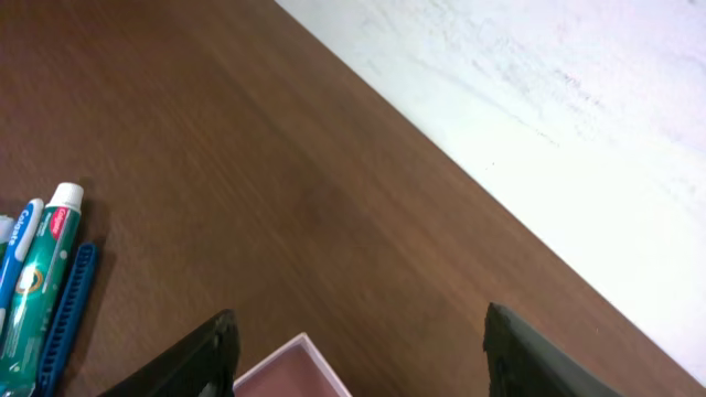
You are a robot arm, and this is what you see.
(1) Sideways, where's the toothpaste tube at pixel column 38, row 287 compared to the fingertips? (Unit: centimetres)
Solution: Left: 20.0 cm
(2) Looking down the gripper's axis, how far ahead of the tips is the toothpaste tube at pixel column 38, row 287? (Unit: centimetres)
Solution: 10.9 cm
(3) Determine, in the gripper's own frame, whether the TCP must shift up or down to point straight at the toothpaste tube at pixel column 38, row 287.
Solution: Down
